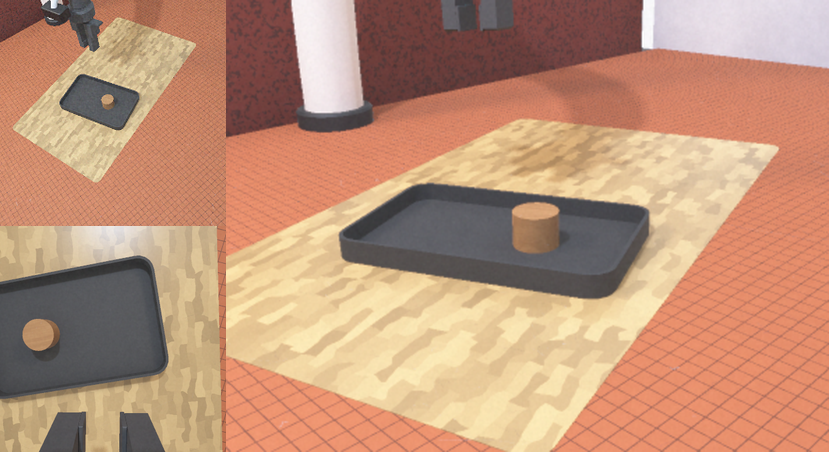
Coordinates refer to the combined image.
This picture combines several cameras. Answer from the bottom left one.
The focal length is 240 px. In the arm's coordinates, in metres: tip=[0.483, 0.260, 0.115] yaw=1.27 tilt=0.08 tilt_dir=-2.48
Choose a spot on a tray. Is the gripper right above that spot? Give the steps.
Tray: pixel (87, 320)
Going straight down, the gripper lands at: (110, 379)
Error right in the picture ≈ -0.028 m
Error up in the picture ≈ 0.064 m
Picture right, in the arm's axes = (cos(yaw), sin(yaw)) = (cos(1.27), sin(1.27)) = (0.296, 0.955)
Picture up, in the arm's axes = (-sin(yaw), cos(yaw)) = (-0.955, 0.296)
Move = error right · picture right + error up · picture up = -0.028 · (0.296, 0.955) + 0.064 · (-0.955, 0.296) = (-0.069, -0.008) m
Goal = tip + move = (0.483, 0.260) + (-0.069, -0.008) = (0.414, 0.252) m
Length of the move = √((-0.069)² + (-0.008)²) = 0.069 m
Lined up (within 0.02 m)? 0.069 ≥ 0.02, so no
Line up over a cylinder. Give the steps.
Cylinder: pixel (41, 334)
Going straight down, the gripper lands at: (110, 379)
Error right in the picture ≈ -0.074 m
Error up in the picture ≈ 0.048 m
Picture right, in the arm's axes = (cos(yaw), sin(yaw)) = (cos(1.27), sin(1.27)) = (0.296, 0.955)
Picture up, in the arm's axes = (-sin(yaw), cos(yaw)) = (-0.955, 0.296)
Move = error right · picture right + error up · picture up = -0.074 · (0.296, 0.955) + 0.048 · (-0.955, 0.296) = (-0.068, -0.056) m
Goal = tip + move = (0.483, 0.260) + (-0.068, -0.056) = (0.415, 0.204) m
Length of the move = √((-0.068)² + (-0.056)²) = 0.088 m
Lined up before moving (within 0.02 m)? 0.088 ≥ 0.02, so no
